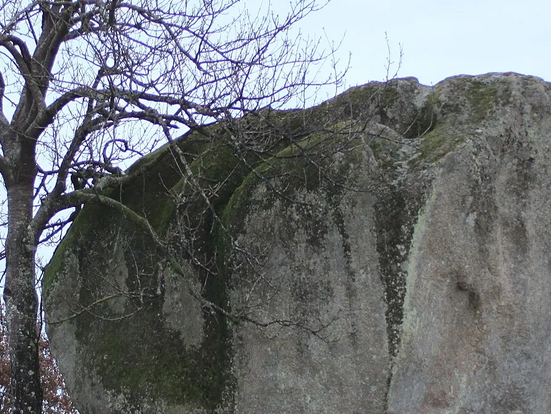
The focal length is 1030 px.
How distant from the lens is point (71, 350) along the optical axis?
612 inches

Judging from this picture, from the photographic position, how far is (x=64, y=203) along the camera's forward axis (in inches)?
636

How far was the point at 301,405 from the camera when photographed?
13185mm

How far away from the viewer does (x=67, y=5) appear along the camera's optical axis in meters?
15.2

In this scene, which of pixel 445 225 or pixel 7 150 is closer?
pixel 445 225

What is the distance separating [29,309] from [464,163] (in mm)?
7095

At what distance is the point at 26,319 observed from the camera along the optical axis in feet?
51.9

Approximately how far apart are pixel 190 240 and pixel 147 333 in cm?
163

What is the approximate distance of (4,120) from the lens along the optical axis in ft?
53.4

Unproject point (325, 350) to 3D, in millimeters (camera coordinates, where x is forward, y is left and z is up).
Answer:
(13124, -629, -1808)

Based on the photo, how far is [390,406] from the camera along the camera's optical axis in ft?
42.1

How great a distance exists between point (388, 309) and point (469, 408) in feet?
5.88

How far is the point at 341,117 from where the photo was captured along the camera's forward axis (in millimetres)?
14921

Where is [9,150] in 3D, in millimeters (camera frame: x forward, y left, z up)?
(16111, 4209, 888)

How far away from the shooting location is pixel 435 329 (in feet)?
43.2

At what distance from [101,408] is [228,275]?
2.89 meters

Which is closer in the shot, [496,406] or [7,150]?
[496,406]

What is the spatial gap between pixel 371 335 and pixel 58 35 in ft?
22.9

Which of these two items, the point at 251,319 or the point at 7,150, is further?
the point at 7,150

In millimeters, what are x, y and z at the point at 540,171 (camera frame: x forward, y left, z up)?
(13970, -3580, 486)

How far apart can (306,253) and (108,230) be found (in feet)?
12.1
